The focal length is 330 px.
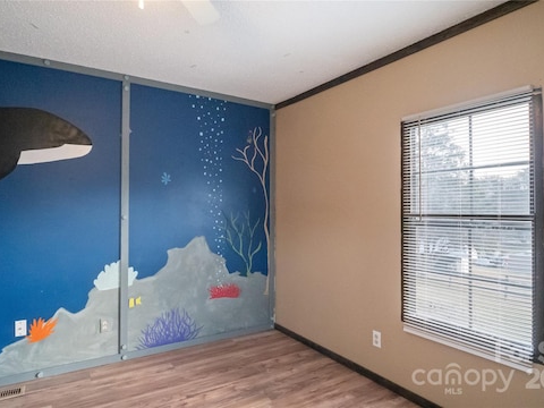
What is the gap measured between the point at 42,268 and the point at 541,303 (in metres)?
3.28

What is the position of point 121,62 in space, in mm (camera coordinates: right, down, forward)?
(-1224, -1146, 2591)

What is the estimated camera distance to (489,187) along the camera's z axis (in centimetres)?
199

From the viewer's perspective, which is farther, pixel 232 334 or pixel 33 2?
pixel 232 334

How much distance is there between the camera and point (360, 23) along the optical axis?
2.09 metres

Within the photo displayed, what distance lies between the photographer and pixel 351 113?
2.83 metres

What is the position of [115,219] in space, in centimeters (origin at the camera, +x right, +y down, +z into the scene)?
(-138, 14, 279)

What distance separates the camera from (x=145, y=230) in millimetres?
2930

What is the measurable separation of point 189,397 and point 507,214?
7.58 feet

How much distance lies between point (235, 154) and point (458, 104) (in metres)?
2.02

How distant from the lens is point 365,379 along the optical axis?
8.69 feet

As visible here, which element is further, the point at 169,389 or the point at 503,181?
the point at 169,389

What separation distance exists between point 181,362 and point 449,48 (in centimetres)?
311

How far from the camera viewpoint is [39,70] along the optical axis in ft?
8.16

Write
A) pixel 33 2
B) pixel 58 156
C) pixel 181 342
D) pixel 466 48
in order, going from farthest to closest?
pixel 181 342 > pixel 58 156 > pixel 466 48 > pixel 33 2

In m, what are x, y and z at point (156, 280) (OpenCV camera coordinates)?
(-1.07, 0.71, 2.97)

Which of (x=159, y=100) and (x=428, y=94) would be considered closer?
(x=428, y=94)

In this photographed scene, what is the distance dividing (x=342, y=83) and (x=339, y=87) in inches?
1.9

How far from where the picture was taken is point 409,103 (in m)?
2.41

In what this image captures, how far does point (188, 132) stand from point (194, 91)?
0.41 metres

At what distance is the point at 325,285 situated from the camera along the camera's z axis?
10.1ft

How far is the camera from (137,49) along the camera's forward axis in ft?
7.78

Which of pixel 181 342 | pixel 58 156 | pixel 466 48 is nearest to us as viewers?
pixel 466 48
